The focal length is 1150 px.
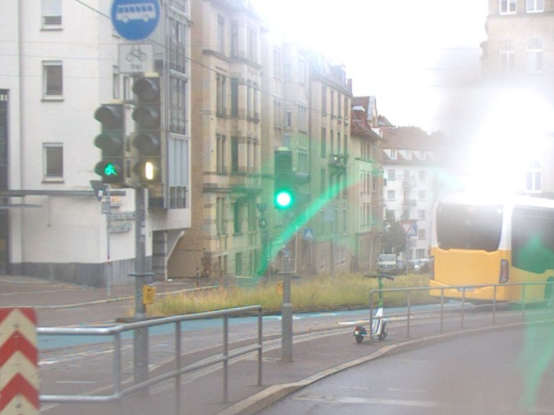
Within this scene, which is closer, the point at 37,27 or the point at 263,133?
the point at 37,27

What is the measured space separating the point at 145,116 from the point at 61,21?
6517mm

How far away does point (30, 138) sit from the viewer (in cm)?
4931

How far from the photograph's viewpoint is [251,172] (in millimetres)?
70220

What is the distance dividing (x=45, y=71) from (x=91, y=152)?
12.4ft

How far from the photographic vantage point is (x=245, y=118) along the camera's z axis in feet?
225

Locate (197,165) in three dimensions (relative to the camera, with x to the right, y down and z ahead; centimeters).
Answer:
(-434, -222, 6490)

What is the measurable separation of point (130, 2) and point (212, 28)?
52742 millimetres

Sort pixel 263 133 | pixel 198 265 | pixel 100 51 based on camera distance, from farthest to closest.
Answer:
pixel 263 133 > pixel 198 265 > pixel 100 51

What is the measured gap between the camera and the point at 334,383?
14.7 m

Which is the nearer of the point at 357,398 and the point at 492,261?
the point at 357,398

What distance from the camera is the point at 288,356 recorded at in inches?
672

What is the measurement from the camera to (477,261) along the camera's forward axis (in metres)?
32.9

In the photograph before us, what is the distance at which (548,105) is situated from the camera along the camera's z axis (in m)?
66.3

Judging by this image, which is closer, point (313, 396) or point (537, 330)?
point (313, 396)

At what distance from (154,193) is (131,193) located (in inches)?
119

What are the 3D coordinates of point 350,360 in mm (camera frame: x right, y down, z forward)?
(1124, 2223, 17530)

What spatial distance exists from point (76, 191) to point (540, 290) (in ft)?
72.6

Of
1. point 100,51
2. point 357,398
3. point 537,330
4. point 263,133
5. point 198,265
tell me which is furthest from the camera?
point 263,133

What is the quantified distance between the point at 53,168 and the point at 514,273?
2848 centimetres

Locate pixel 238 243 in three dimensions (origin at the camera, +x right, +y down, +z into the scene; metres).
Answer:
(-2.31, 2.11, 70.16)

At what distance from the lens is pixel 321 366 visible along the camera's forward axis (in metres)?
16.3

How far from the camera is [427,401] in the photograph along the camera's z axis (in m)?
12.6
